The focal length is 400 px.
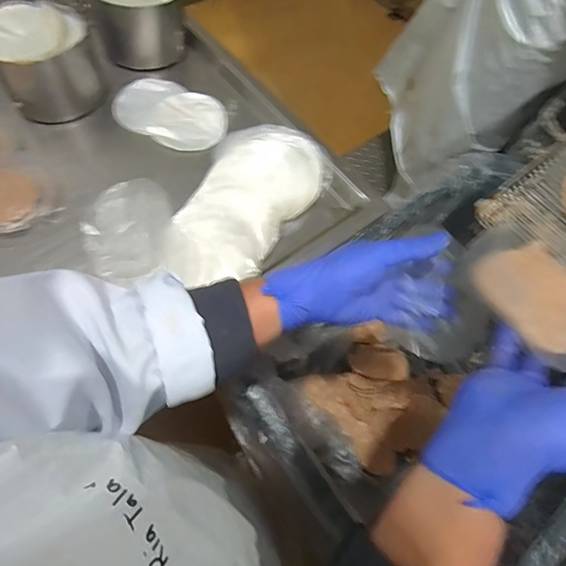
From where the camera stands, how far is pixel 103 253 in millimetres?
516

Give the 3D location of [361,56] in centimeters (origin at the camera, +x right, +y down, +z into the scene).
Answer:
(43.5, -126.6, 213.6)

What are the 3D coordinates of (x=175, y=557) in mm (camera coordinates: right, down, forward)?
(-55, 138, 216)

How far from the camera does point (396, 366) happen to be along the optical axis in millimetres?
617

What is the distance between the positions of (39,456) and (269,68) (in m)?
2.066

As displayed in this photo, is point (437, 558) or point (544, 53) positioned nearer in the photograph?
point (437, 558)

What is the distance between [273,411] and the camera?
431 mm

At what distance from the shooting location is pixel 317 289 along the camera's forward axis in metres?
0.333

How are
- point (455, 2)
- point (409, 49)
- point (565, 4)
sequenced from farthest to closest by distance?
point (409, 49) > point (455, 2) > point (565, 4)

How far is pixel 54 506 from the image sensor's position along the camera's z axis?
0.192 m

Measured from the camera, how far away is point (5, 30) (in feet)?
1.648

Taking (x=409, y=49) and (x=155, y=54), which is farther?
(x=409, y=49)

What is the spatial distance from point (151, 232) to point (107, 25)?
1.155 feet

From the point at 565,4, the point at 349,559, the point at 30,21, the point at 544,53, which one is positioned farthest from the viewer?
the point at 544,53

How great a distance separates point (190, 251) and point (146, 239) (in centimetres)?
6.3

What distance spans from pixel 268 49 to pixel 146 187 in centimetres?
171.9

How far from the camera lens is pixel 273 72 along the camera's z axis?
1.913 meters

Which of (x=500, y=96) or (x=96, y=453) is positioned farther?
(x=500, y=96)

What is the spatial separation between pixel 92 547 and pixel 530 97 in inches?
34.69

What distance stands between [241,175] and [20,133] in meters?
0.337

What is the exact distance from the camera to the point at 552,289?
0.328 m

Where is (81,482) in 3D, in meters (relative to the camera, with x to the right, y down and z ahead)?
(-0.104, 0.101, 0.212)

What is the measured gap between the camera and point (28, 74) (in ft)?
1.668
